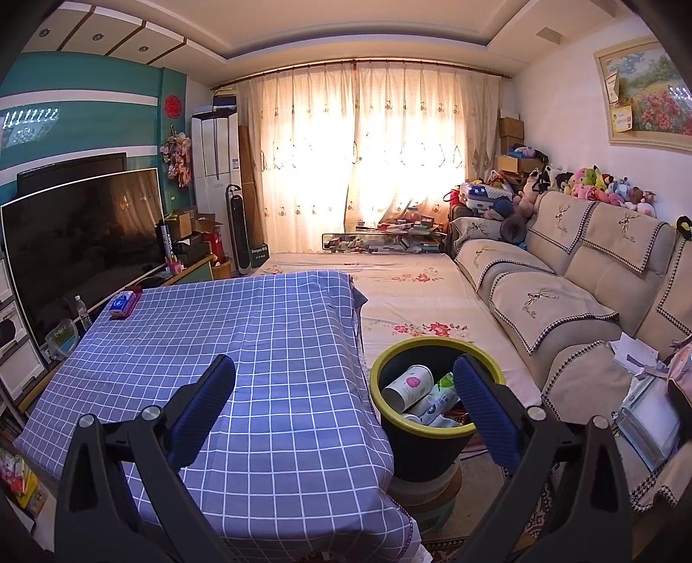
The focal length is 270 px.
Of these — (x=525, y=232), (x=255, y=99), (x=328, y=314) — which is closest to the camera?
(x=328, y=314)

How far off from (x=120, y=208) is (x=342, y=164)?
2193mm

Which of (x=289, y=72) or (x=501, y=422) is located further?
(x=289, y=72)

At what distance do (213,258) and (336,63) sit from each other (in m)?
2.444

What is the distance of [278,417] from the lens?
285 mm

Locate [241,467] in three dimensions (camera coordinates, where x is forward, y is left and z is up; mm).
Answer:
(215, 107, -193)

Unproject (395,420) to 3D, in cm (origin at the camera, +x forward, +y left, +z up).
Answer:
(32.5, -7.1, -18.7)

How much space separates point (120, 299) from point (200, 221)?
6.192 ft

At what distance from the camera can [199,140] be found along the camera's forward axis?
2.110 m

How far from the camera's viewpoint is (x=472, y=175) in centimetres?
251.8

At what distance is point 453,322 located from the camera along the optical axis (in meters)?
1.375

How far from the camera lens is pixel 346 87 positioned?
2299mm

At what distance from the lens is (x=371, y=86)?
226.6 centimetres

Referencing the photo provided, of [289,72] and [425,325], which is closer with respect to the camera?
[425,325]

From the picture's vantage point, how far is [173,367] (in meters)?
0.354

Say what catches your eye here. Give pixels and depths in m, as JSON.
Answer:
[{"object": "green-and-white wrapper", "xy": [443, 388], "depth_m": 0.445}, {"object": "yellow-rimmed bin", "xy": [381, 364], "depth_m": 0.438}, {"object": "white paper cup", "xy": [409, 386], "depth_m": 0.422}]

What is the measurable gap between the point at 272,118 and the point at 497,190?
2.462m

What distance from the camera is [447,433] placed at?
293mm
